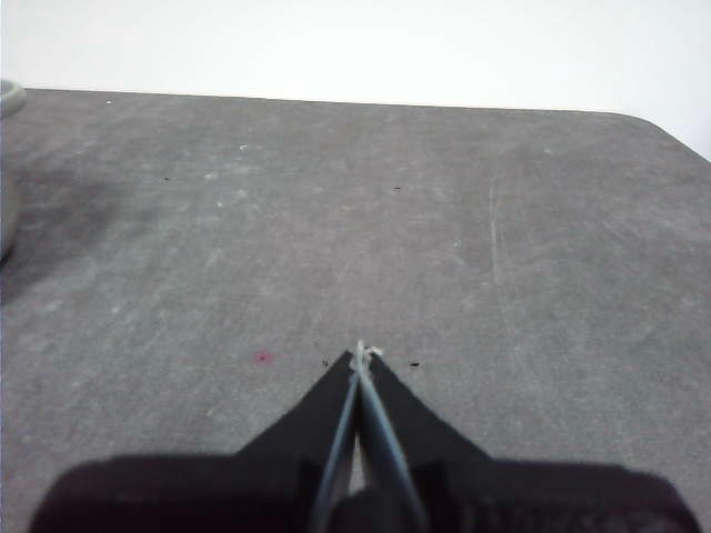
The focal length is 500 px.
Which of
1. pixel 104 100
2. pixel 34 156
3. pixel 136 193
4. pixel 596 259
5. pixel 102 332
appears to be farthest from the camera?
pixel 104 100

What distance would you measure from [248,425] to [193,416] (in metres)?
0.028

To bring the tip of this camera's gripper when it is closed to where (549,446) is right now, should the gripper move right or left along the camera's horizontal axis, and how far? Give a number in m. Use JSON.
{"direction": "right", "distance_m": 0.092}

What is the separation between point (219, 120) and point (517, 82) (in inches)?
16.16

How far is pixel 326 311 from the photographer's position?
0.327 metres

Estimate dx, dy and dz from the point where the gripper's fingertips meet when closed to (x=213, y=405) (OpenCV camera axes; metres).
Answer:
(-0.078, 0.047, 0.127)

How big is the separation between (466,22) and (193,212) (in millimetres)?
464

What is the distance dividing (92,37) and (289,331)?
1.935ft

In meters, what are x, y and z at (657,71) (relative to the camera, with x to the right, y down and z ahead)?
(0.399, -0.264, 0.686)

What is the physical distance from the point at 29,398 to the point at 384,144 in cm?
43.2

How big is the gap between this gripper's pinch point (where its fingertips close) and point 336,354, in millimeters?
165

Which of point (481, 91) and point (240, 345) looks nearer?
point (240, 345)

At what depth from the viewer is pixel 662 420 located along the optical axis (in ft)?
0.877

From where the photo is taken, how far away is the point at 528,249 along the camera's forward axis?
0.405 metres

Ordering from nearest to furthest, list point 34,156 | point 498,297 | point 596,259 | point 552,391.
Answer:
1. point 552,391
2. point 498,297
3. point 596,259
4. point 34,156

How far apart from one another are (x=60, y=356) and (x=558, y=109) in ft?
2.260

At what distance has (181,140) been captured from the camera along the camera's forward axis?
1.836 ft

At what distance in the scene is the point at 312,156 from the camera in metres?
0.545

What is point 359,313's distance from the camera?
0.328 m

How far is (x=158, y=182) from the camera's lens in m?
0.471

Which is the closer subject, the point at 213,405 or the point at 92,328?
the point at 213,405

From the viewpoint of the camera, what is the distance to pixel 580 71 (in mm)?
695

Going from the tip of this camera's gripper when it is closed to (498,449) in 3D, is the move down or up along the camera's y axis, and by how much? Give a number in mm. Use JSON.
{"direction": "down", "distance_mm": 65}

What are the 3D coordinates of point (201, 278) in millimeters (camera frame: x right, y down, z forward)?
(-114, 9, 351)

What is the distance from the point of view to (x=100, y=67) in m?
0.688

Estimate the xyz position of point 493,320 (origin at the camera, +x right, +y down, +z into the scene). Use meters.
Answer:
(0.085, 0.036, 0.329)

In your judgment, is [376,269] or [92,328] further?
[376,269]
